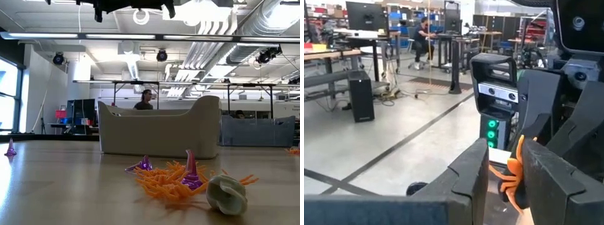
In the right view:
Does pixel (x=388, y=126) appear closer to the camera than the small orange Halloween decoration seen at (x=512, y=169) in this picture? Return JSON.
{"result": false}
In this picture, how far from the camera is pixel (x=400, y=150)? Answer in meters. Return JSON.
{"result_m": 2.599}
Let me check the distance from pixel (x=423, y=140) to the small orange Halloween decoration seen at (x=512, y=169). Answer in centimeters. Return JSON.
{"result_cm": 276.7}
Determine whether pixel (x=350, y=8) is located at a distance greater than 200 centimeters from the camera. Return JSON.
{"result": true}
